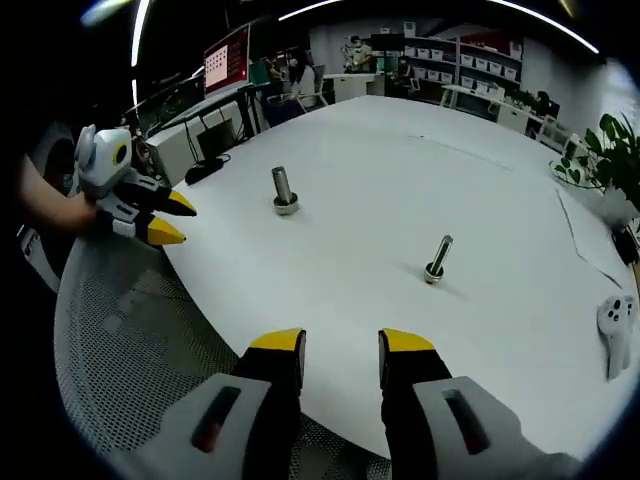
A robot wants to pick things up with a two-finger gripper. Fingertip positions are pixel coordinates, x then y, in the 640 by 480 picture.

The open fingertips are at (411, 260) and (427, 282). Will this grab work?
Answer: No

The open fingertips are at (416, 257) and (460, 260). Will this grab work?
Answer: Yes

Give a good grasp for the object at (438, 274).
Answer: [[438, 241], [439, 281]]

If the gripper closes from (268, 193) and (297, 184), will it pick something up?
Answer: Yes

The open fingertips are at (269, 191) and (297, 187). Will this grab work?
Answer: Yes

